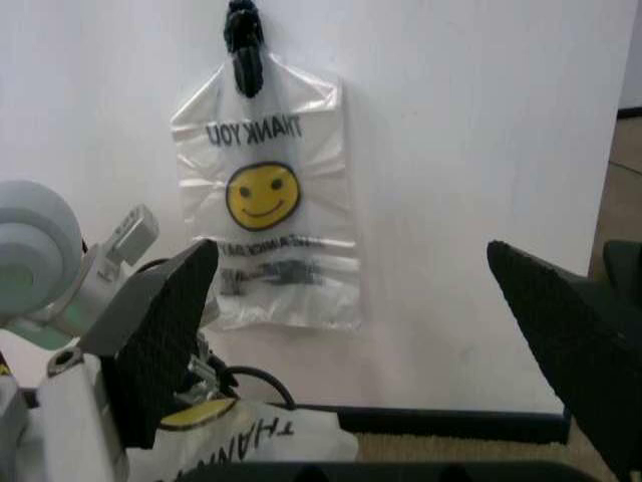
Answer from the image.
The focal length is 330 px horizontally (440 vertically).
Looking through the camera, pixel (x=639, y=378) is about 7 cm away.
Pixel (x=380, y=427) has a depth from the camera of 67 cm.
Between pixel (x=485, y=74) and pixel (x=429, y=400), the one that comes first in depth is pixel (x=485, y=74).
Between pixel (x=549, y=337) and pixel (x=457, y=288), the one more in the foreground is pixel (x=549, y=337).
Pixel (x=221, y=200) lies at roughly 55 cm from the camera.
